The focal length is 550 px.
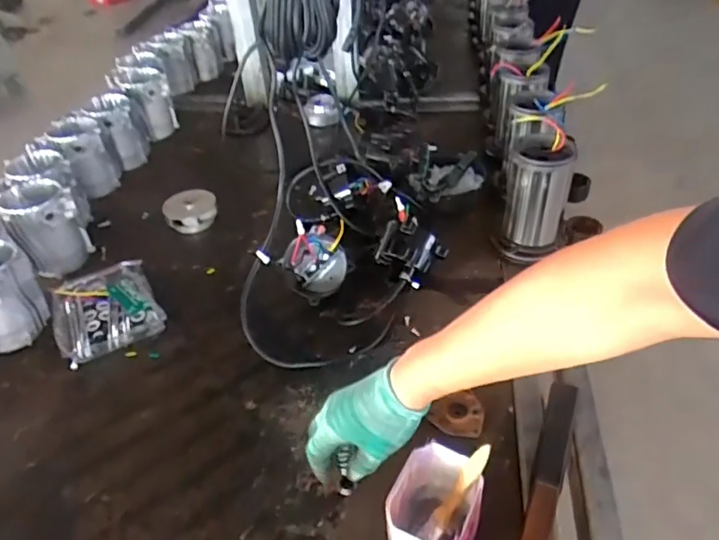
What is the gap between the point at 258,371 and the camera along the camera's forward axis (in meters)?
0.745

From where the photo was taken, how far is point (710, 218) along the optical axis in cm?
33.3

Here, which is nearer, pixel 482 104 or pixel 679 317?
pixel 679 317

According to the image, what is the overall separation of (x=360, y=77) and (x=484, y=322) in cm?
96.6

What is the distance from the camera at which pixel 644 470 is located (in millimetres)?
1269

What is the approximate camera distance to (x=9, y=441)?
68.1cm

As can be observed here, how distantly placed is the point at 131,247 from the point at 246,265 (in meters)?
0.232

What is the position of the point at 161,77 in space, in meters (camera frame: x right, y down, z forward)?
(-0.454, -0.442, 1.257)

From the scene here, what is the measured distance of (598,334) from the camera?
419 mm

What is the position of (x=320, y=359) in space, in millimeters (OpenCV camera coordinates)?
(-54, 123, 759)

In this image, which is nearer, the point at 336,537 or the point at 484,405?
the point at 336,537

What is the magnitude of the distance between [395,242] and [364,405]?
32.2cm

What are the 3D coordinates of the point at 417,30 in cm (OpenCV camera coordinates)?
(18.9, -78.2, 179.1)

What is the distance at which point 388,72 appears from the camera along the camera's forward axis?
137.7cm

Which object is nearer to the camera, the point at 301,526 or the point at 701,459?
the point at 301,526

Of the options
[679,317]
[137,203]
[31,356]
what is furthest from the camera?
[137,203]

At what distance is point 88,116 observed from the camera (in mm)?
1100

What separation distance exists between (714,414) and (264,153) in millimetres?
1188

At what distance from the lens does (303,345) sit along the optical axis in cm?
77.8

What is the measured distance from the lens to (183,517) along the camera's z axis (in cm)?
59.9

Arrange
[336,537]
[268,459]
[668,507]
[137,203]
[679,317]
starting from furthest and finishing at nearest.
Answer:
[668,507] → [137,203] → [268,459] → [336,537] → [679,317]

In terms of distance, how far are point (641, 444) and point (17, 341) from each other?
1288 millimetres

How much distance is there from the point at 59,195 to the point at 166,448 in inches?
18.40
